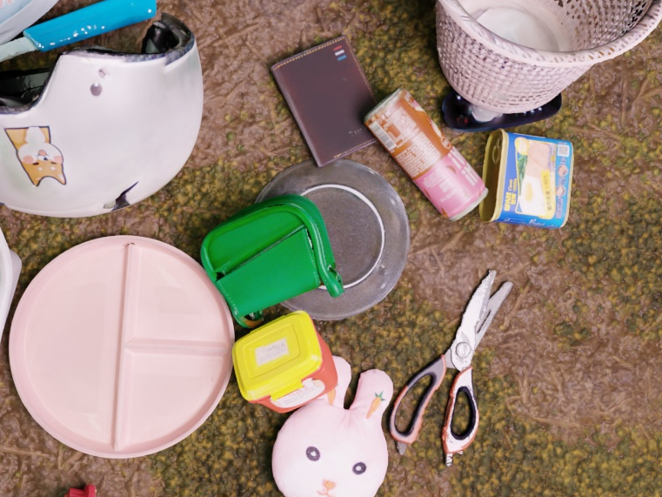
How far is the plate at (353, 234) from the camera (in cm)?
86.4
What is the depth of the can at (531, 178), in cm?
87.3
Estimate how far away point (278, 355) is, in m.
0.774
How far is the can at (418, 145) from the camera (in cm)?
85.5
